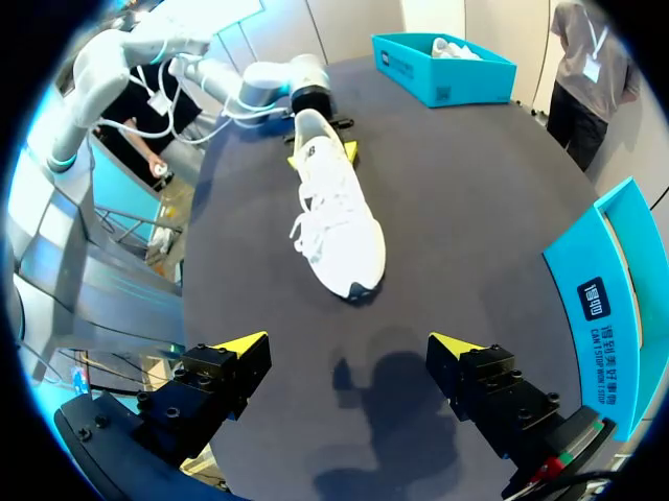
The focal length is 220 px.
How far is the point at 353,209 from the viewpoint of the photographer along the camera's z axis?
0.857 ft

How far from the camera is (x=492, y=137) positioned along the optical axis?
35.4cm

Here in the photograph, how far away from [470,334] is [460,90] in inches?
21.02

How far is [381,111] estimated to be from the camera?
44.0cm

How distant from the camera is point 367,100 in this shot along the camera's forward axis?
1.541 feet

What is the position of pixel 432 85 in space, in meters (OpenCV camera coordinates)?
(0.188, -0.389, 0.358)

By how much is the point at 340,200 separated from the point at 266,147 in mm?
345

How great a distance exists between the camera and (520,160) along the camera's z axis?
32.1cm

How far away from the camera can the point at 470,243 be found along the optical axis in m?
0.28

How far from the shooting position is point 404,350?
9.92 inches

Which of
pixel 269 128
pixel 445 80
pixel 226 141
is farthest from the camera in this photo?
pixel 226 141

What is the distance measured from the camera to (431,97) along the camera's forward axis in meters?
0.39

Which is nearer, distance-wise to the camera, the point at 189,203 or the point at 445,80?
the point at 445,80

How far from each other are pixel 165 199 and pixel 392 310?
290.5 centimetres

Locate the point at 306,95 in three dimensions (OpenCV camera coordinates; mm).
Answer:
(-72, -276, 297)

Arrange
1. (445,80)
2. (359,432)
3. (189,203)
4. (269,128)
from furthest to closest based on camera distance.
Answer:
(189,203) → (269,128) → (445,80) → (359,432)

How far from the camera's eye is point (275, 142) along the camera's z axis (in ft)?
1.52

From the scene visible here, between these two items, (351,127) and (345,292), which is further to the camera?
(351,127)

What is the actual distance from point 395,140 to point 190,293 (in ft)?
1.67

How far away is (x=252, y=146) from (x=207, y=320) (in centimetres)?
43.5

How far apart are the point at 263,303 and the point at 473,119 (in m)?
0.58

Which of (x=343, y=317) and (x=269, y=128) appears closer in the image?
(x=343, y=317)

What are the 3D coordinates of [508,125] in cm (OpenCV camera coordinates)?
(39.4, -32.4, 36.3)
